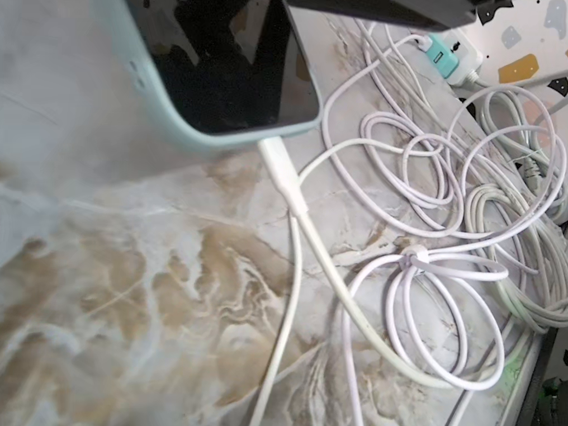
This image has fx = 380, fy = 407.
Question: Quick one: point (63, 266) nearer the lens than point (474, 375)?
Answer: yep

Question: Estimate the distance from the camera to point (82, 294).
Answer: 14.4 centimetres

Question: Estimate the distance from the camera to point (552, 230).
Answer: 33.2 centimetres

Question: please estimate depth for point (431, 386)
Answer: 17.5 centimetres

